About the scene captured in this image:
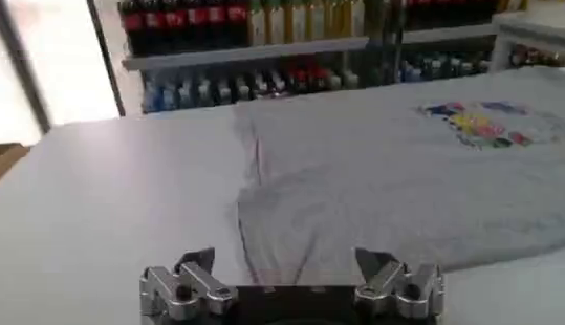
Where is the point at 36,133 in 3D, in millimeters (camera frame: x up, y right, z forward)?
(165, -1406, 1899)

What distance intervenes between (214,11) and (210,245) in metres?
1.093

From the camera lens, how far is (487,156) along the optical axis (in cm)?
38.6

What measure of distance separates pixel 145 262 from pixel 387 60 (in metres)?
1.191

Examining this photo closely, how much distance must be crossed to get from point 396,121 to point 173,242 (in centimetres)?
33.5

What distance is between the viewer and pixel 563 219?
292mm

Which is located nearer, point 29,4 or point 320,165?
point 320,165

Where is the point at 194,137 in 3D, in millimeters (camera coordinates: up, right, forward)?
(33, -118, 458)

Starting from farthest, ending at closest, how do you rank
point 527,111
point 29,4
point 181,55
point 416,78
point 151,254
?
point 29,4, point 416,78, point 181,55, point 527,111, point 151,254

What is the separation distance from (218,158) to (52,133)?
28.1cm

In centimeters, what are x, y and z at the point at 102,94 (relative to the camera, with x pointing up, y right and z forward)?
(37.3, -99.6, 186.6)

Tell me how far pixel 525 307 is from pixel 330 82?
4.017 feet

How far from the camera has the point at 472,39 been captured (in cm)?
159.8

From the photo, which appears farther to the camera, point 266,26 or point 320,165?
point 266,26

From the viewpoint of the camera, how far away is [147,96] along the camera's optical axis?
51.89 inches

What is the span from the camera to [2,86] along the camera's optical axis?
1.761 m

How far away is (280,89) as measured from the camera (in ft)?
4.379

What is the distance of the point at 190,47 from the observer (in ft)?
4.007

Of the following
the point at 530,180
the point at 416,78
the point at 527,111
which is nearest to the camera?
the point at 530,180

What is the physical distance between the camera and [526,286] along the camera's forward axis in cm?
23.5

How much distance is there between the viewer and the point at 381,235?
0.282 m

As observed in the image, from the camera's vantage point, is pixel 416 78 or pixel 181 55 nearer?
pixel 181 55
